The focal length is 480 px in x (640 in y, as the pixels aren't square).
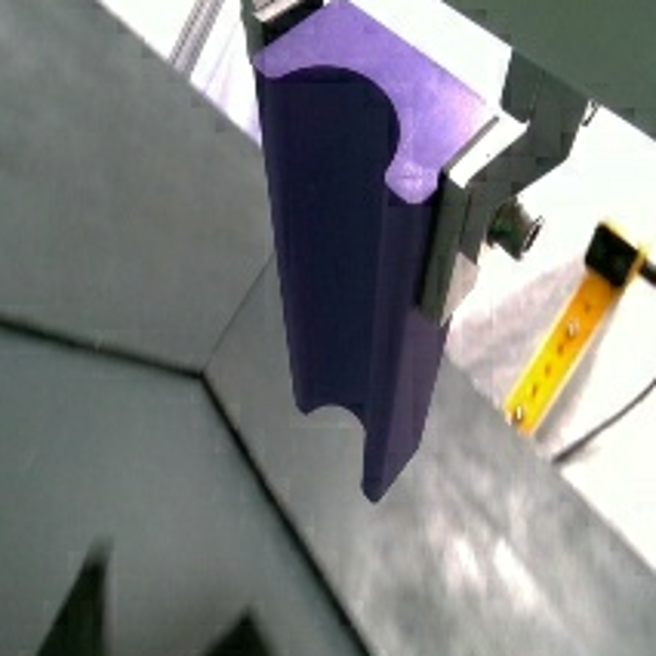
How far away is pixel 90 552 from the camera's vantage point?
0.783ft

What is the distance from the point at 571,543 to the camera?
14.47 inches

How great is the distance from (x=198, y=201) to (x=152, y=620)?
0.954 ft

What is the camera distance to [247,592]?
0.295 meters

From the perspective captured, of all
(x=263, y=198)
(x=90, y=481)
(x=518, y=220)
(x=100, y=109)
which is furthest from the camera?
(x=263, y=198)

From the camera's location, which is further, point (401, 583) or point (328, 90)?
point (401, 583)

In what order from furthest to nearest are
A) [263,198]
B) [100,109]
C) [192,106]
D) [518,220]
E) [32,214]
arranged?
[263,198]
[192,106]
[100,109]
[32,214]
[518,220]

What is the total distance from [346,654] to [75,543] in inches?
7.00

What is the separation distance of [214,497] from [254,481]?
0.055m

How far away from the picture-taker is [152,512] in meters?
0.288

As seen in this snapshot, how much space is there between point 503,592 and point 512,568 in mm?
17

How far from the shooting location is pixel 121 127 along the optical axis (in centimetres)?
38.3

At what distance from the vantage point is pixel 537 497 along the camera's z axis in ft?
1.270

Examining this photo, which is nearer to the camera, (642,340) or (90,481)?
(90,481)

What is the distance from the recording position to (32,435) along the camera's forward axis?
265 mm

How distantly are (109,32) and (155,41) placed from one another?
24.43 inches

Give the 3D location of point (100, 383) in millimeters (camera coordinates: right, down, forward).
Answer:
(-160, 29, 340)

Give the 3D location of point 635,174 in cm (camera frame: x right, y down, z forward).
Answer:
(32.5, -12.2, 50.0)

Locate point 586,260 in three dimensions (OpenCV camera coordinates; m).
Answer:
(0.244, -0.048, 0.450)

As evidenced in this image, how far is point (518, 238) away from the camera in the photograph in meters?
0.105

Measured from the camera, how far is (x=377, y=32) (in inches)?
5.25

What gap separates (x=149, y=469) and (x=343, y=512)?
5.70 inches

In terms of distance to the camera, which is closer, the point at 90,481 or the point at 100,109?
the point at 90,481
